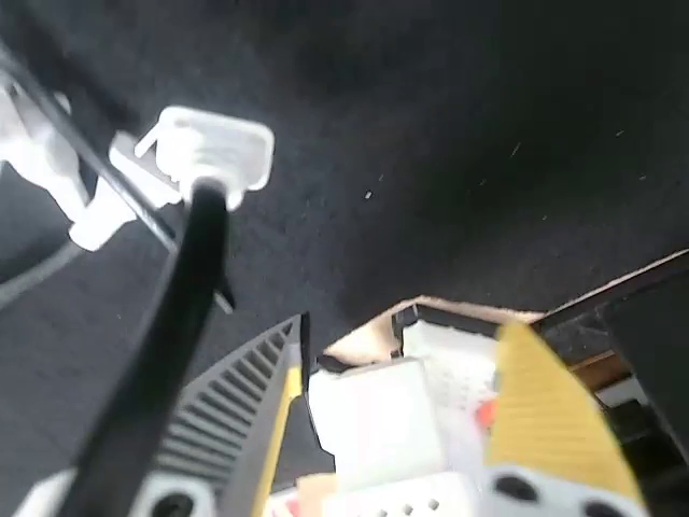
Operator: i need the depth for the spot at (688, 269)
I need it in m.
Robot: 0.207 metres
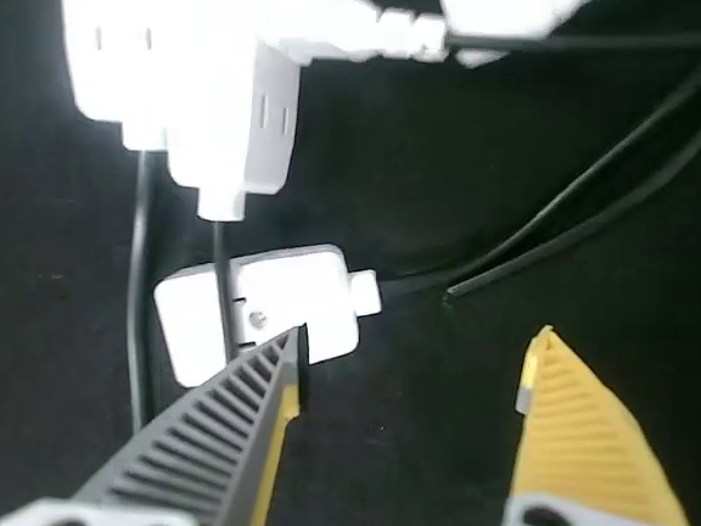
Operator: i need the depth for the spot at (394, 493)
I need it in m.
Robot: 0.171 metres
